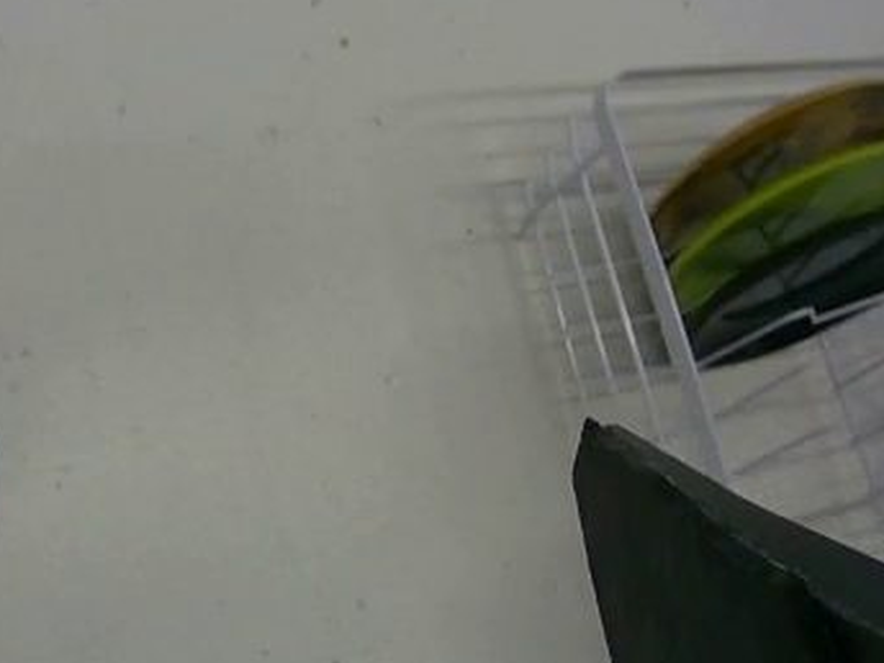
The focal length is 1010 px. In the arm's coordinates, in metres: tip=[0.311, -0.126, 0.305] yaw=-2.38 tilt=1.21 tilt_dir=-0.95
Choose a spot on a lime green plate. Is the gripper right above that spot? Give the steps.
Lime green plate: pixel (862, 181)
Spot straight below the gripper: (50, 603)
Offset right in the picture ~ 0.329 m
Offset up in the picture ~ 0.185 m
Picture right, in the arm's axes = (cos(yaw), sin(yaw)) = (cos(-2.38), sin(-2.38)) = (-0.724, -0.690)
Picture up, in the arm's axes = (-sin(yaw), cos(yaw)) = (0.690, -0.724)
Move = offset right * picture right + offset up * picture up = 0.329 * (-0.724, -0.690) + 0.185 * (0.690, -0.724) = (-0.111, -0.361) m
Goal = tip + move = (0.311, -0.126) + (-0.111, -0.361) = (0.200, -0.487) m
Length of the move = sqrt((-0.111)**2 + (-0.361)**2) = 0.378 m
Lined up (within 0.02 m)? 0.378 >= 0.02, so no
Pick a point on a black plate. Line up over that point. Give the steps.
Black plate: pixel (862, 258)
Spot straight below the gripper: (50, 603)
Offset right in the picture ~ 0.346 m
Offset up in the picture ~ 0.158 m
Picture right, in the arm's axes = (cos(yaw), sin(yaw)) = (cos(-2.38), sin(-2.38)) = (-0.724, -0.690)
Picture up, in the arm's axes = (-sin(yaw), cos(yaw)) = (0.690, -0.724)
Move = offset right * picture right + offset up * picture up = 0.346 * (-0.724, -0.690) + 0.158 * (0.690, -0.724) = (-0.141, -0.353) m
Goal = tip + move = (0.311, -0.126) + (-0.141, -0.353) = (0.170, -0.479) m
Length of the move = sqrt((-0.141)**2 + (-0.353)**2) = 0.380 m
Lined up to begin with (within 0.02 m)? 0.380 >= 0.02, so no
